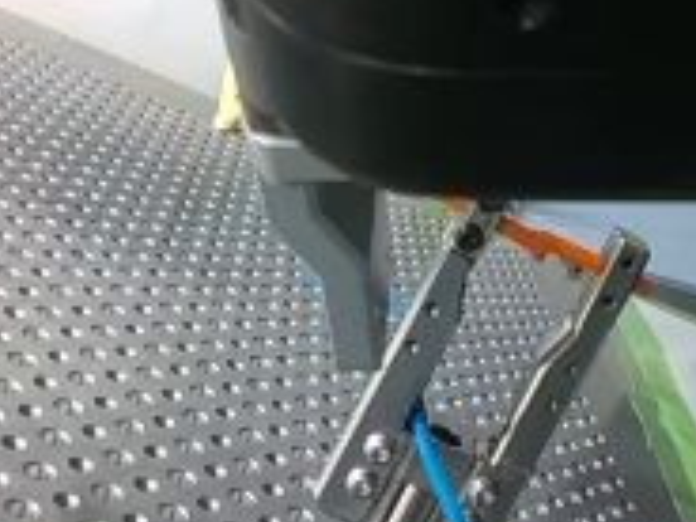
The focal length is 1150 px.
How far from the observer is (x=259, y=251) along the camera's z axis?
591mm

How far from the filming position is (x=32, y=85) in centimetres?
67.8

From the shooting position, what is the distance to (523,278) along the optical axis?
2.442 ft

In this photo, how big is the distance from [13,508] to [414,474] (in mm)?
181

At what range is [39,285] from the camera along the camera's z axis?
46.0cm

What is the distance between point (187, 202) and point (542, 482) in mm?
245

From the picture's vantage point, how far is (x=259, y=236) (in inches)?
24.03

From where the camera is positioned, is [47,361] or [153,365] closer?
[47,361]

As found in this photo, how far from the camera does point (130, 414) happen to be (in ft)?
1.32

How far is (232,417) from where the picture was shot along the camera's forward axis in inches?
16.70

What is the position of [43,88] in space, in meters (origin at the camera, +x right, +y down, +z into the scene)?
(-0.169, -0.097, 0.682)

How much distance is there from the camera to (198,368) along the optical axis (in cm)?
44.8

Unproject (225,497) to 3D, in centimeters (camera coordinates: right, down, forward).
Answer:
(-3.9, 7.6, 37.6)

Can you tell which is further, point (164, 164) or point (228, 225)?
point (164, 164)

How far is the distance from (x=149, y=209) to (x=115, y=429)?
0.677 feet

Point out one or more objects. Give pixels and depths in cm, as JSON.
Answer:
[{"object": "clip", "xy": [399, 383], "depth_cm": 18.5}]

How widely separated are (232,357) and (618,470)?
187 millimetres

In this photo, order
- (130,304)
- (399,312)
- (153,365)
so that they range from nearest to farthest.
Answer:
(153,365)
(130,304)
(399,312)
